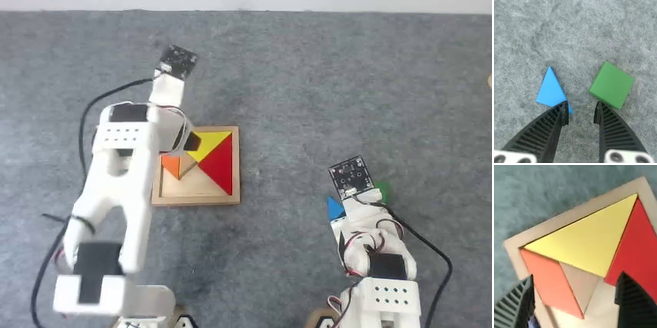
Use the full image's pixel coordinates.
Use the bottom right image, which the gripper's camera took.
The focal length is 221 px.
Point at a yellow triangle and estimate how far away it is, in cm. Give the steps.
Location: (589, 241)
Edges: (579, 219), (606, 275)
Span in pixels = sqrt((606 - 579)**2 + (275 - 219)**2) = 62 px
True span ~ 4.6 cm
Depth = focal length * true span / span in pixels = 221 * 4.6 / 62 = 16.4 cm
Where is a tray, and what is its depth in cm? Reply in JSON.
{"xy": [572, 215], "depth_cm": 16.8}
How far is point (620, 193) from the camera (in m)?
0.164
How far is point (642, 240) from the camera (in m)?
0.164
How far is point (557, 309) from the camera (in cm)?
18.0
